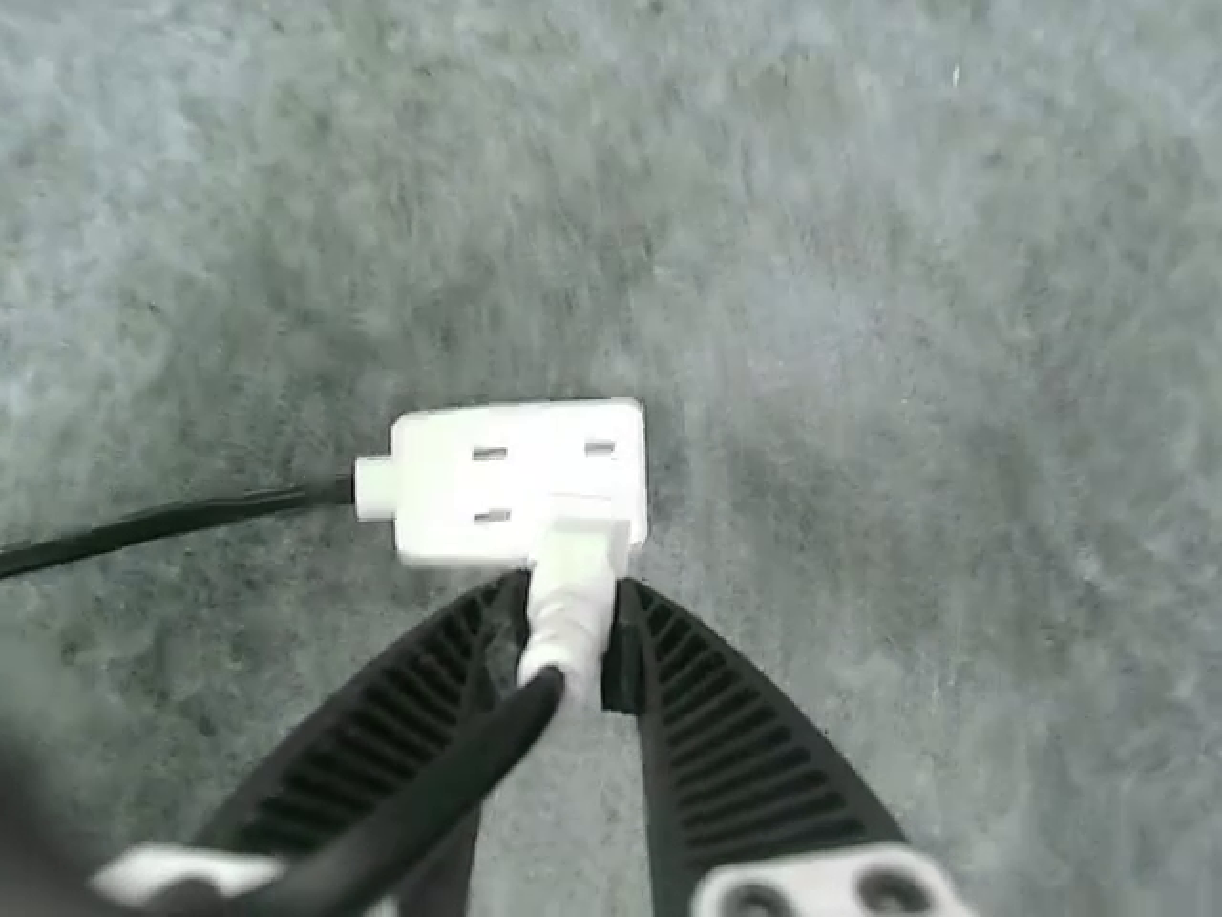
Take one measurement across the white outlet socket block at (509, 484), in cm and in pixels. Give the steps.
Actual size ≈ 5.5 cm
Opposite edges: (355, 491), (645, 479)
Apparent size = √((645 − 355)² + (491 − 479)²) = 290 px
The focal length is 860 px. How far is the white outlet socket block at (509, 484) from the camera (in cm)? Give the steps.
Distance from the camera = focal length × actual size ÷ apparent size = 860 × 5.5 ÷ 290 = 16.3 cm
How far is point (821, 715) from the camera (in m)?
0.19
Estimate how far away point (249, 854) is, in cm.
7.4
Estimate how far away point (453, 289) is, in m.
0.18
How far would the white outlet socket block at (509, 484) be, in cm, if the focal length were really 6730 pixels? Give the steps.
Distance from the camera = focal length × actual size ÷ apparent size = 6730 × 5.5 ÷ 290 = 127.6 cm
